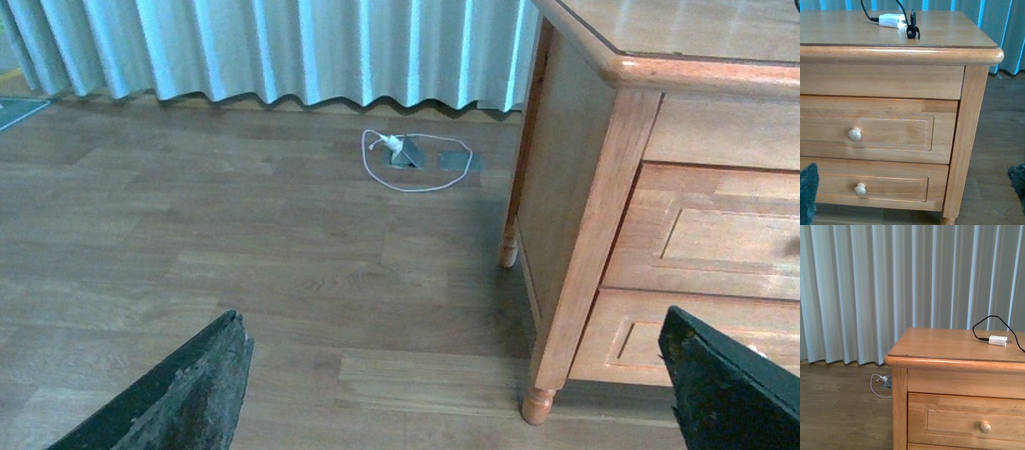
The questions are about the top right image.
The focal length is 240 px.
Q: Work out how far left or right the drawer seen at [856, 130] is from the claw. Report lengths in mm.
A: Around 75mm left.
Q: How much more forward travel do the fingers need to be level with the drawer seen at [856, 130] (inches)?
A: About 11.7in, forward only.
